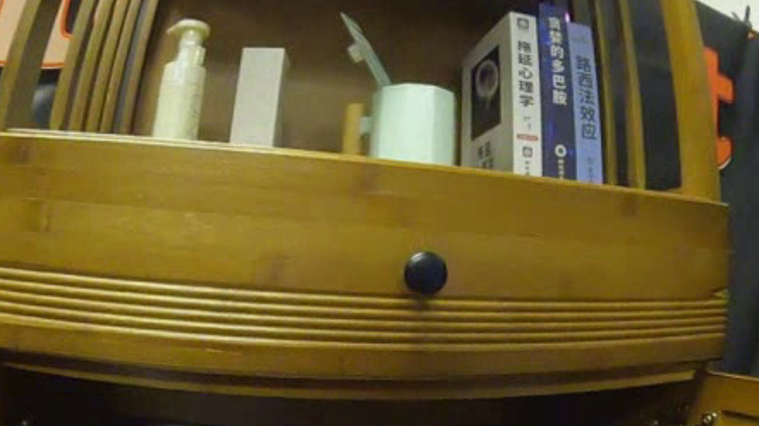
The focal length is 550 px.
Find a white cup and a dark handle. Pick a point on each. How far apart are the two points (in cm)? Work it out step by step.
White cup: pixel (407, 126), depth ≈ 45.2 cm
Dark handle: pixel (423, 272), depth ≈ 28.4 cm
Offset across the image ≈ 12.3 cm
Depth offset = 45.2 - 28.4 = 16.8 cm
Straight-line distance = √(offset across the image² + depth offset²) = √(12.3² + 16.8²) = 20.8 cm
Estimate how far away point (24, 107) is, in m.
0.302
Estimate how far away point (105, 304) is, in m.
0.264
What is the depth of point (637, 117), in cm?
46.1
